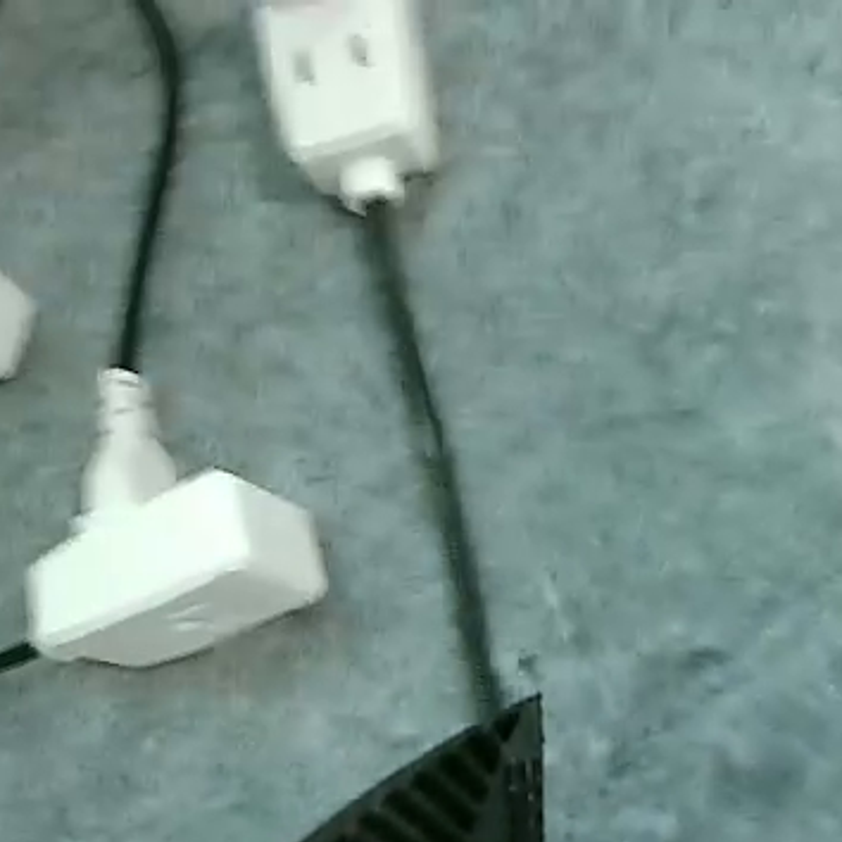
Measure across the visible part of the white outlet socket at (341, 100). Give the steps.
Real span ~ 3.0 cm
Edge pixels: (272, 113), (431, 84)
Apparent span = sqrt((431 - 272)**2 + (113 - 84)**2) = 162 px
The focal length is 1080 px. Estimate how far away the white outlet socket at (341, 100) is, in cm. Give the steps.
Depth = focal length * real span / apparent span = 1080 * 3.0 / 162 = 20.0 cm
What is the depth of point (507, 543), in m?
0.197
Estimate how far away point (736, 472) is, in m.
0.192
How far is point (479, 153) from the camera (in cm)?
20.3
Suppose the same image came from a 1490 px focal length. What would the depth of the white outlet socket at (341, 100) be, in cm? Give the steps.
Depth = focal length * real span / apparent span = 1490 * 3.0 / 162 = 27.6 cm
